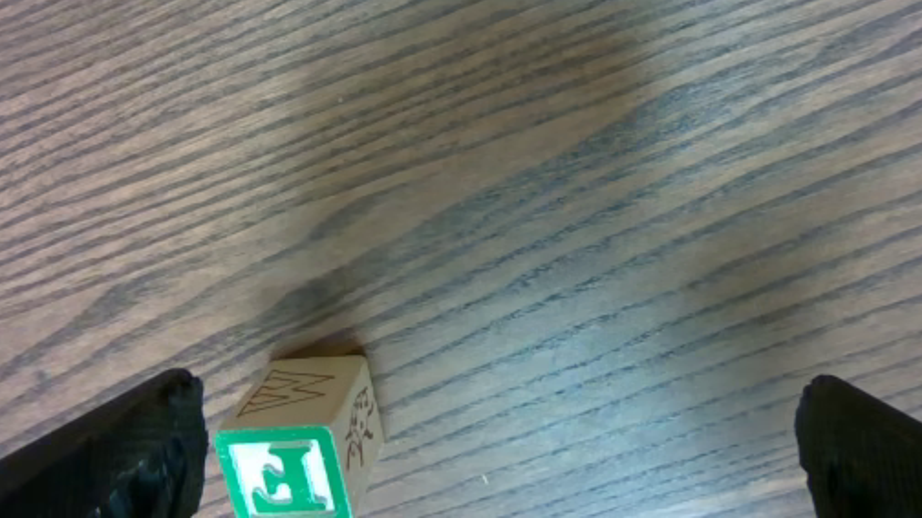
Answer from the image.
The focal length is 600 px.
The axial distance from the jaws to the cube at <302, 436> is 3.1cm.
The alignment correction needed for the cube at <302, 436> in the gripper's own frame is 5.0cm to the left and 4.1cm down.
